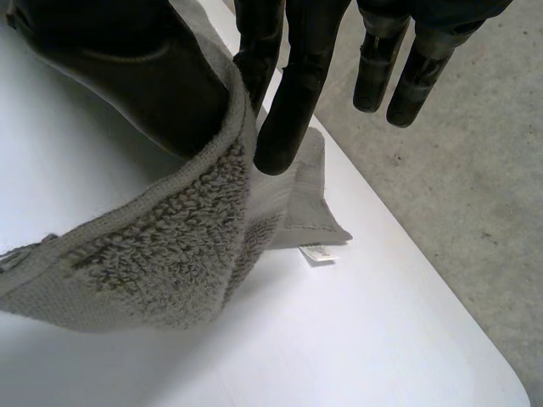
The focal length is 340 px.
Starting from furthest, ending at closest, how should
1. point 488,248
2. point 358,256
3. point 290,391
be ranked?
1. point 488,248
2. point 358,256
3. point 290,391

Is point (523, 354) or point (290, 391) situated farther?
point (523, 354)

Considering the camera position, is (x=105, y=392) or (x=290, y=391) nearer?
(x=105, y=392)

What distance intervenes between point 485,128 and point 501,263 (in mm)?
233

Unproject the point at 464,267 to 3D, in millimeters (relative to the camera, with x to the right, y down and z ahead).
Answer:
(355, 121, 601)

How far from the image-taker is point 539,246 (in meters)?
0.539

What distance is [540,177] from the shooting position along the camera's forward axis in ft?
1.734

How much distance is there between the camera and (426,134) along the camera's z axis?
0.613m

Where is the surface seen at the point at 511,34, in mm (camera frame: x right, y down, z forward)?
(389, -267, 531)

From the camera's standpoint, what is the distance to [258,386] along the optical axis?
20.4 cm

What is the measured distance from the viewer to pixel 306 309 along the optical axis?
11.03 inches

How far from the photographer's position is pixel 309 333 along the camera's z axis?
263 mm

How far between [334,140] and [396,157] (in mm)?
133

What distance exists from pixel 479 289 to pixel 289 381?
1.705 ft

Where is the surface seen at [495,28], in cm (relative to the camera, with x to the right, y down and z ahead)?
(37.1, -28.2, 54.1)

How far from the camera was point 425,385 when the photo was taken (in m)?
0.336

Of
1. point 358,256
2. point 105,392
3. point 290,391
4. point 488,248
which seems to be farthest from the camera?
point 488,248

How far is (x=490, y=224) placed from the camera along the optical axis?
1.878ft

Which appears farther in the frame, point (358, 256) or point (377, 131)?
point (377, 131)

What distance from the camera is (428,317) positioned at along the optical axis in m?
0.450

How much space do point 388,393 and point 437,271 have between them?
0.403 metres

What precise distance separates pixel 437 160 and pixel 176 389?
0.589m

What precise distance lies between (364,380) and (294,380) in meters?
0.082
